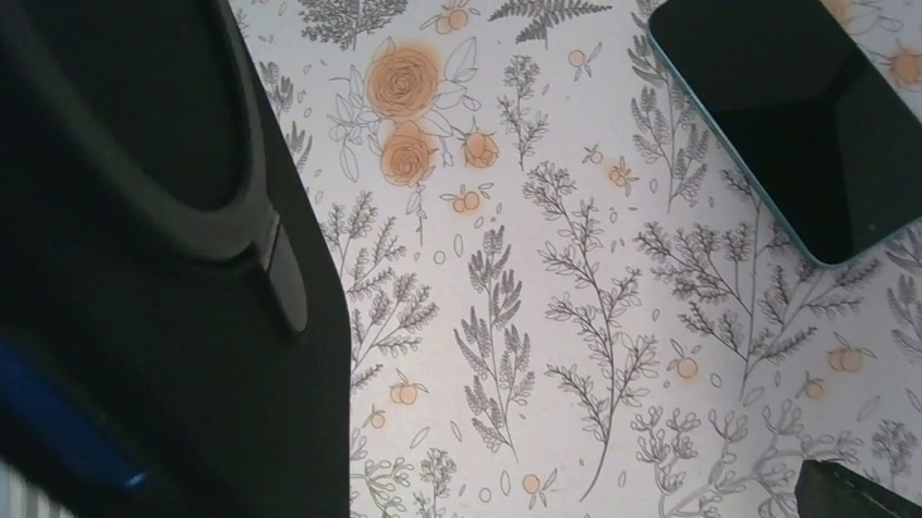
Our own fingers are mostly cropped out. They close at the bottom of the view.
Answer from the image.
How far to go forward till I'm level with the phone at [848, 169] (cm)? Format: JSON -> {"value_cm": 16.7}
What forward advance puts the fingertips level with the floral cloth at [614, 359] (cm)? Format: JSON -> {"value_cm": 14.5}
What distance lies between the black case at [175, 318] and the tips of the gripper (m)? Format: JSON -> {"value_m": 0.067}
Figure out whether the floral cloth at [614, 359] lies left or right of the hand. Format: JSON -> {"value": "right"}
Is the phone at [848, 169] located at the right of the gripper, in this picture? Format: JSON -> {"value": true}
